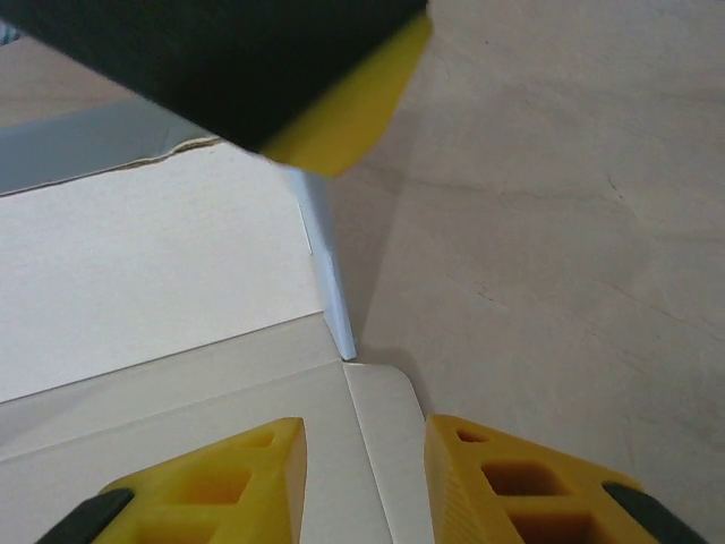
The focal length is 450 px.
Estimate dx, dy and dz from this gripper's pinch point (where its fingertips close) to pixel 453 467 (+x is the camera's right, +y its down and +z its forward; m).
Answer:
(0.013, -0.005, -0.025)

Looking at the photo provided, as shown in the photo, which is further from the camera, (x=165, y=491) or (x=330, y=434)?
(x=330, y=434)

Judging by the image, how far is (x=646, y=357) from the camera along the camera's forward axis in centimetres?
20.4

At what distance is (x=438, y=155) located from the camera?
0.958 ft

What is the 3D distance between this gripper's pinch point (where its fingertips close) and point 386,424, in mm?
108

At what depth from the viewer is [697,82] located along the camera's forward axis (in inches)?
12.45

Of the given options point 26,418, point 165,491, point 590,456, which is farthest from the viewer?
point 26,418

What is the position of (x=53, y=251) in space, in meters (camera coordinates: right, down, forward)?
(-0.101, -0.008, 0.147)

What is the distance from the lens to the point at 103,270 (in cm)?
16.2

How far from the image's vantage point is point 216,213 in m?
0.155

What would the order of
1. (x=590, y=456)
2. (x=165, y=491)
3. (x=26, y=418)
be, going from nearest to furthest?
(x=165, y=491)
(x=590, y=456)
(x=26, y=418)

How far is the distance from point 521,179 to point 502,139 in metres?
0.039

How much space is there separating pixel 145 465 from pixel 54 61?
398 millimetres

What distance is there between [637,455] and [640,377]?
35 millimetres

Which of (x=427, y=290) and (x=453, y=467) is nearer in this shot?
(x=453, y=467)

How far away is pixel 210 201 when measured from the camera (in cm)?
14.9

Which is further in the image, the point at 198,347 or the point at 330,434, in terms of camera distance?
the point at 198,347

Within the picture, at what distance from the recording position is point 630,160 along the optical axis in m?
0.277

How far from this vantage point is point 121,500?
61 mm

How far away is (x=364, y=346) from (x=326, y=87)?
0.538ft

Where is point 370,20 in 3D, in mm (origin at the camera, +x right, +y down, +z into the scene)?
(2, -37, 65)

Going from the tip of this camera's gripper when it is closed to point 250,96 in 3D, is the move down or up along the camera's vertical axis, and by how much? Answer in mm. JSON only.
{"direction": "up", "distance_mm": 60}

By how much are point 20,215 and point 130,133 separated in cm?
4.5

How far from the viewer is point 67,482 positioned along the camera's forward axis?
19.2 cm

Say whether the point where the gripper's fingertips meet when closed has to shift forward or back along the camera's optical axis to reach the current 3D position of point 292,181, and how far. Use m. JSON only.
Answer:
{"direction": "forward", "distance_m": 0.055}

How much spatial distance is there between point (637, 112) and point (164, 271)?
316mm

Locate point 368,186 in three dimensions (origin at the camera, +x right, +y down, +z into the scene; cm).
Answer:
(0.7, -5.5, 28.1)
